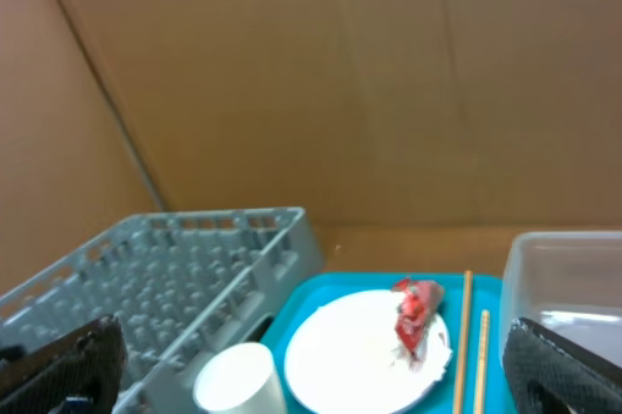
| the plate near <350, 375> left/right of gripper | right |
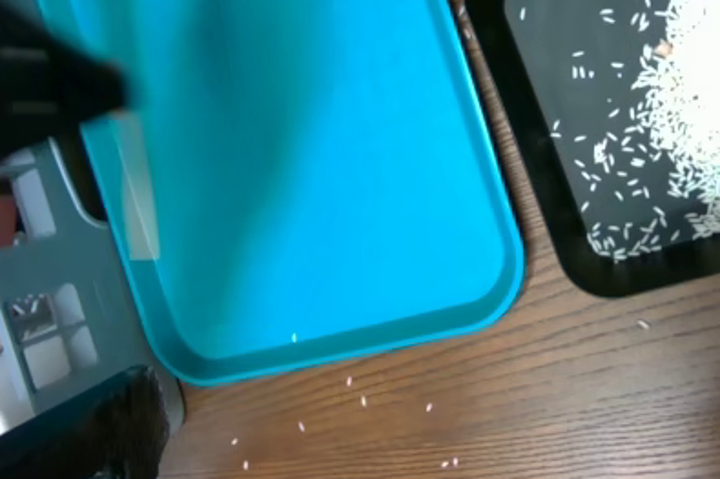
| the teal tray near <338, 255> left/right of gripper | left |
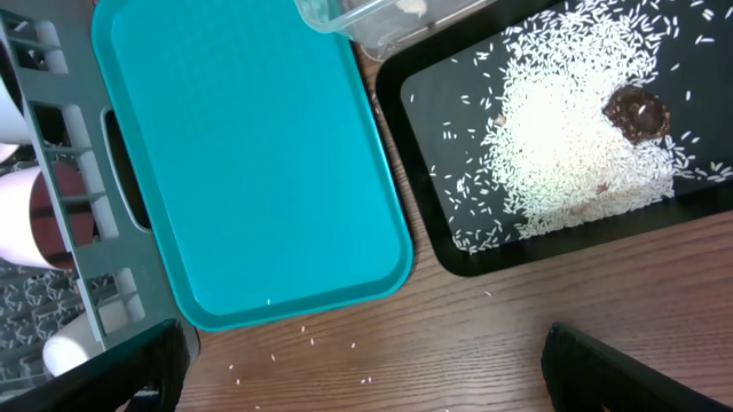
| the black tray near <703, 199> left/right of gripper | right |
